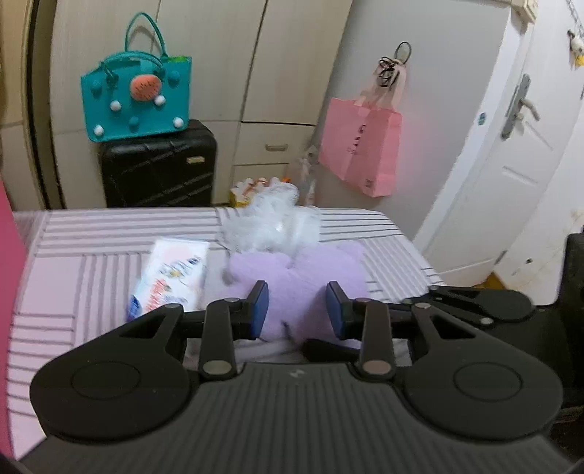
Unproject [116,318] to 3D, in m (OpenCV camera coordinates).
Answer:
(-0.120, 0.062, 0.147)

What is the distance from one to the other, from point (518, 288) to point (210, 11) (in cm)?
193.4

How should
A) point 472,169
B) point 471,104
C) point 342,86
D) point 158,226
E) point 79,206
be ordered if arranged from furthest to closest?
point 342,86 → point 79,206 → point 472,169 → point 471,104 → point 158,226

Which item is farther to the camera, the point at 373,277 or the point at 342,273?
the point at 373,277

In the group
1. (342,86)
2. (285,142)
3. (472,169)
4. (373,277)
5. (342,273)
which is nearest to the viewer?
(342,273)

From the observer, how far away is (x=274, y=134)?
1060 mm

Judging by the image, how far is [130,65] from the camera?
492mm

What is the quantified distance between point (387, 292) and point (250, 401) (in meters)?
0.215

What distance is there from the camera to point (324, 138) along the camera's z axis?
3.108 feet

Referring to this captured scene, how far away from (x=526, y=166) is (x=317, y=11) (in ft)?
3.221

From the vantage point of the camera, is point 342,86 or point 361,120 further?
point 342,86

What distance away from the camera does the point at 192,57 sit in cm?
70.5

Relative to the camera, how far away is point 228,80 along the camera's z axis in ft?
2.692

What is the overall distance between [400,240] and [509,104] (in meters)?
0.630

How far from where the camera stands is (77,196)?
758 mm

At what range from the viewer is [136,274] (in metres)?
0.180

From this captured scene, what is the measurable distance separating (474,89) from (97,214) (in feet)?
2.547

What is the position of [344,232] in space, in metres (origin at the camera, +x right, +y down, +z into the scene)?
(0.054, 0.008, 0.296)

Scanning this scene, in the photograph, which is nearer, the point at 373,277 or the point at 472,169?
the point at 373,277

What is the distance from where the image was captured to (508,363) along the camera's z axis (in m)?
0.048

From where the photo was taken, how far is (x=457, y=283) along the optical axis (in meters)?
1.162

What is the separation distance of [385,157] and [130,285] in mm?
725

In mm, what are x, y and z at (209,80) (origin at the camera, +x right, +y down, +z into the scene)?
(-286, -485, 787)
